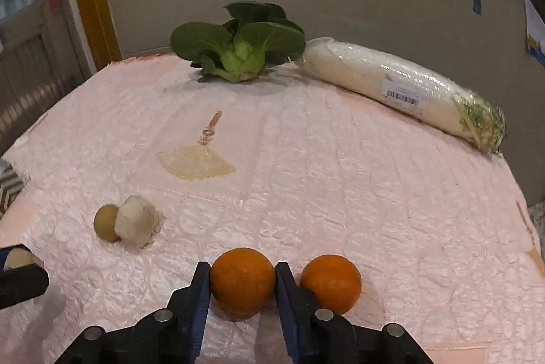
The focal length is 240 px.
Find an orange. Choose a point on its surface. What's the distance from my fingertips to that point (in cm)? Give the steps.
Where the fingertips would meet: pixel (239, 274), depth: about 12.9 cm
Orange: pixel (242, 285), depth: about 10.4 cm
Ahead = object depth - fingertip depth = 10.4 - 12.9 = -2.5 cm
Right of the fingertips: about 0.1 cm
Down from the fingertips: about -0.2 cm
Distance = sqrt(ahead^2 + right^2 + down^2) = sqrt((-2.5)^2 + 0.1^2 + (-0.2)^2) = 2.5 cm
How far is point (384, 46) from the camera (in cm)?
39.4
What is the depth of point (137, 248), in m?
0.15
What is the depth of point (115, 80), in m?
0.38
